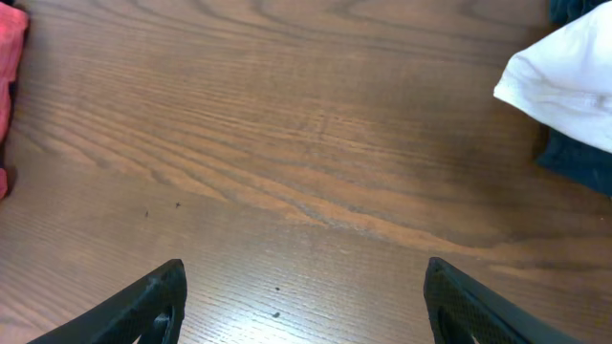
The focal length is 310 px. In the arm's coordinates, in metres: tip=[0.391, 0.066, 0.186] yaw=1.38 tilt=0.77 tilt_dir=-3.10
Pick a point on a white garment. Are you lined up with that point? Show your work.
White garment: at (556, 82)
Where the gripper would land, going straight down: (350, 276)
Offset right in the picture ~ 0.163 m
Offset up in the picture ~ 0.141 m
Picture right, in the arm's axes = (cos(yaw), sin(yaw)) = (cos(1.38), sin(1.38)) = (0.190, 0.982)
Picture up, in the arm's axes = (-sin(yaw), cos(yaw)) = (-0.982, 0.190)
Move = offset right * picture right + offset up * picture up = 0.163 * (0.190, 0.982) + 0.141 * (-0.982, 0.190) = (-0.107, 0.187) m
Goal = tip + move = (0.391, 0.066) + (-0.107, 0.187) = (0.284, 0.253) m
Distance to move = sqrt((-0.107)**2 + 0.187**2) = 0.215 m
Lined up (within 0.02 m)? 0.215 >= 0.02, so no
